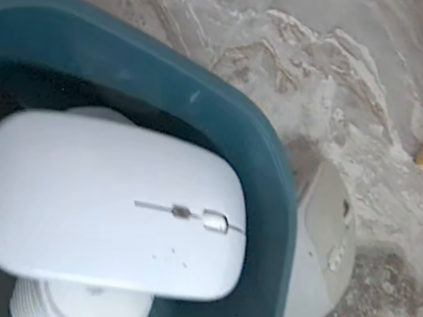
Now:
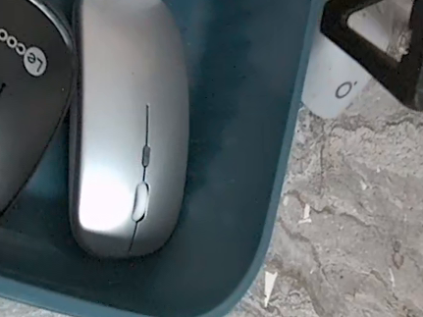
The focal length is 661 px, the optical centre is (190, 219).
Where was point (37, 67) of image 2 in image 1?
out of view
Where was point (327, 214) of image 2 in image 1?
out of view
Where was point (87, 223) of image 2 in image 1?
out of view
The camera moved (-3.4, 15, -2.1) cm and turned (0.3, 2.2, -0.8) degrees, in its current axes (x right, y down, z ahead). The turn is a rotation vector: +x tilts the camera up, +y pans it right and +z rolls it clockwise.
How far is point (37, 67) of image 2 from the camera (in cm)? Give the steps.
Same point in image 1: out of view, so can't triangulate
Estimated depth ≈ 23.5 cm
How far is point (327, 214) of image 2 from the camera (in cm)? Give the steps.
Same point in image 1: out of view, so can't triangulate
Estimated depth ≈ 39.6 cm
